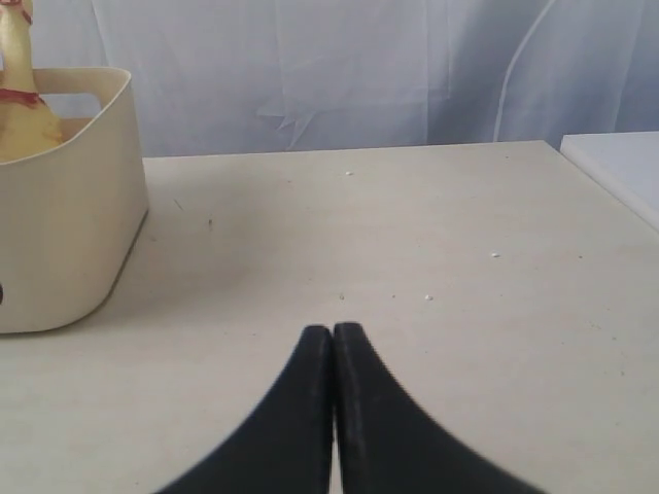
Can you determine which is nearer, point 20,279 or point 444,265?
point 20,279

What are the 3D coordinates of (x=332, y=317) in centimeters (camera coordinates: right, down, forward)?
(0.3, 7.5, 41.0)

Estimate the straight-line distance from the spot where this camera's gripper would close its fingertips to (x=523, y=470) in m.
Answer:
0.238

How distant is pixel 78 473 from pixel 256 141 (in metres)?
0.579

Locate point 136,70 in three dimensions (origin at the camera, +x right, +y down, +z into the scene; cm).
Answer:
(-27.4, -22.1, 72.9)

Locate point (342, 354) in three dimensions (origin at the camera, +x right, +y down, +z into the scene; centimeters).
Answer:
(0.3, 2.5, 10.0)

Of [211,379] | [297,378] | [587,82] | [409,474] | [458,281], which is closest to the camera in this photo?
[409,474]

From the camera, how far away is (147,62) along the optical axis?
28.53 inches

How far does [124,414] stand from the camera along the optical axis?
333mm

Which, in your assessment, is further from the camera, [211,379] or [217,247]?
[217,247]

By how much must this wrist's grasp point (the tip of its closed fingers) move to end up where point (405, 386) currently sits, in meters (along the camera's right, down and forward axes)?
(0.051, 0.077, 0.231)

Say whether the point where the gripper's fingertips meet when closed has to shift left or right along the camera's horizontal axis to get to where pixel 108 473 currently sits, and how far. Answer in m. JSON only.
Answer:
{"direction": "left", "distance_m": 0.129}

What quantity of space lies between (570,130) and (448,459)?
88.8cm

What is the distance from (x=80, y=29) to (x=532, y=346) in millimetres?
681

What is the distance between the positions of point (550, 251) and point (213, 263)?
31.9 centimetres

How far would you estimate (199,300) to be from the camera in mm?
430

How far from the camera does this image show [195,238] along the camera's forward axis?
0.512 m

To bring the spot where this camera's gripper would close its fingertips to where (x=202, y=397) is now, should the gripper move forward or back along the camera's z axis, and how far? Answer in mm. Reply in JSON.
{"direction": "forward", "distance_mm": 224}

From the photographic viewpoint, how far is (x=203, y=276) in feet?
1.500

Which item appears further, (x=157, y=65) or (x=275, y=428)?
(x=157, y=65)

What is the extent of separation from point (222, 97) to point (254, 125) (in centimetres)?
6.3

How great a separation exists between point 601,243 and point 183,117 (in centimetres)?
58.5

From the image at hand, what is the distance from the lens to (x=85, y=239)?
383mm

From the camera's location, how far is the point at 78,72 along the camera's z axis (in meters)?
0.526

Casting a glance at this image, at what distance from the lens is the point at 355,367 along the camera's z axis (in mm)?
94

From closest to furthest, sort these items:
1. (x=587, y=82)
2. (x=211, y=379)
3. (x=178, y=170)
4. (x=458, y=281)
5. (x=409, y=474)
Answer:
(x=409, y=474) < (x=211, y=379) < (x=458, y=281) < (x=178, y=170) < (x=587, y=82)

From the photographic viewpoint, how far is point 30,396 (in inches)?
13.58
